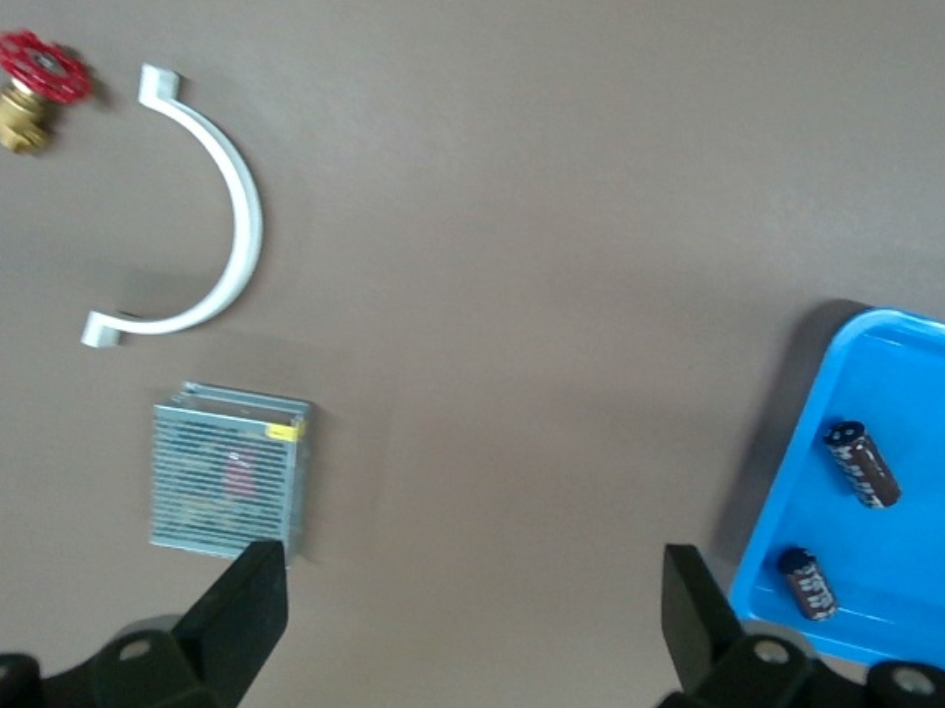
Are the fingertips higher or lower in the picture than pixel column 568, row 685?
In the picture, the fingertips appear higher than pixel column 568, row 685.
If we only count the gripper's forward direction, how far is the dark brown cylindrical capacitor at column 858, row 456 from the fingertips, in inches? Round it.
That'd be 11 inches.
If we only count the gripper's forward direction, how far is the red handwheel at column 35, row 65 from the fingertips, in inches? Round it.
That'd be 10 inches.
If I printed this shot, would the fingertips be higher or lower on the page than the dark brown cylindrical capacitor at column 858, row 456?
The fingertips are lower in the shot.
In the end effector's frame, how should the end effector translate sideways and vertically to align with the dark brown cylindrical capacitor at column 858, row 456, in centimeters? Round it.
You'd move 25 centimeters right and 5 centimeters down.
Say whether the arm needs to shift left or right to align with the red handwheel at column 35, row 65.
Pretty sure it's left.
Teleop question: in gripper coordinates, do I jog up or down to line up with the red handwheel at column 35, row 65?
Move the gripper up.
